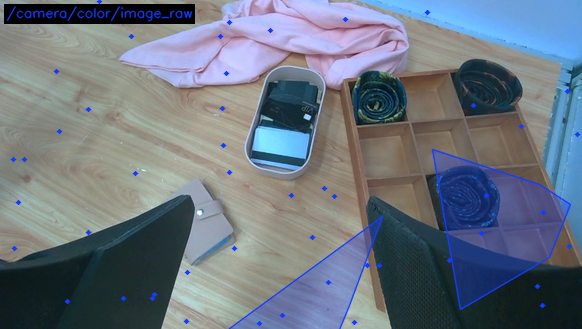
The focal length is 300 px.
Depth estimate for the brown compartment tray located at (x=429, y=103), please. 505 mm
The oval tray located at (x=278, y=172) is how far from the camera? 435 mm
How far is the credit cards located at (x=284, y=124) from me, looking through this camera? 476 mm
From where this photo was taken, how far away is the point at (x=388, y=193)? 454 mm
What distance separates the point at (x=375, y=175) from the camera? 465 mm
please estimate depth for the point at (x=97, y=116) 527 mm
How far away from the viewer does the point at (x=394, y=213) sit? 114 mm
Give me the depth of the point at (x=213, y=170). 483 mm
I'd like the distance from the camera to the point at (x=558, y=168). 474 mm
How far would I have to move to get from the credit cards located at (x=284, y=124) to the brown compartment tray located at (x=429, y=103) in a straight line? 252 mm
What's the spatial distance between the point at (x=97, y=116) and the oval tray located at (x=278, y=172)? 355 mm
